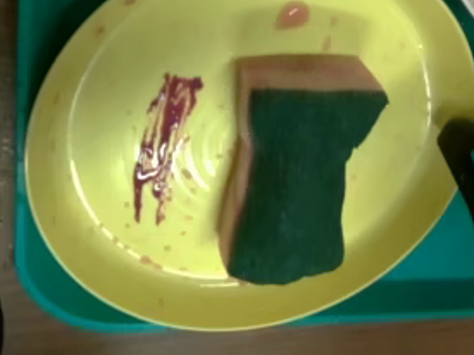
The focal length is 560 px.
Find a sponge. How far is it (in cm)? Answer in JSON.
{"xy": [311, 97], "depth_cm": 20.5}
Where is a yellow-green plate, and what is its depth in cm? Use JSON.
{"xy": [188, 18], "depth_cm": 20.7}
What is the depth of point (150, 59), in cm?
21.2
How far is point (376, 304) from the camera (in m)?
0.304
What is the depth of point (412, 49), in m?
0.234
